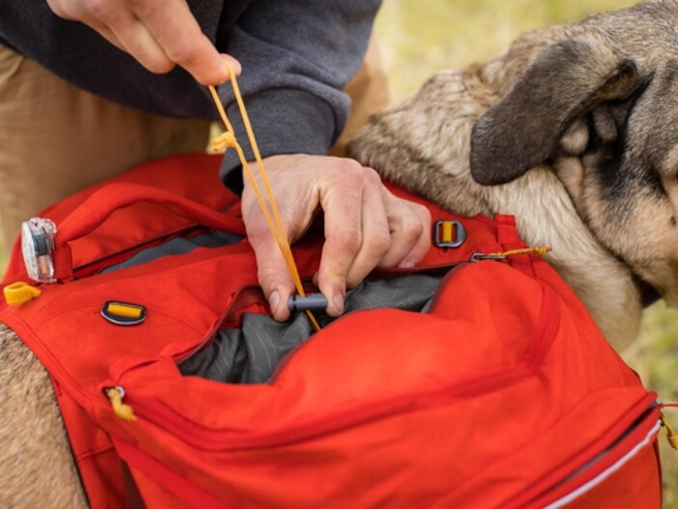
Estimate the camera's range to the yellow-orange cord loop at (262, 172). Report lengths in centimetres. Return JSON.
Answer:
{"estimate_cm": 57.3}
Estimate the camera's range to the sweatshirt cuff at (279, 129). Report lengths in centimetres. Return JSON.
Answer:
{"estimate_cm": 65.9}
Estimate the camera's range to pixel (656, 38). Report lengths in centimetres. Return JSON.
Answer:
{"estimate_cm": 61.6}
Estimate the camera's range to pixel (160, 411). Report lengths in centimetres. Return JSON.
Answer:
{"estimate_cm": 48.1}
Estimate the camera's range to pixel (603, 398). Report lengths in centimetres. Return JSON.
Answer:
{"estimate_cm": 50.2}
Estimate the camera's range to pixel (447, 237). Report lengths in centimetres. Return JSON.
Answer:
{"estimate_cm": 61.5}
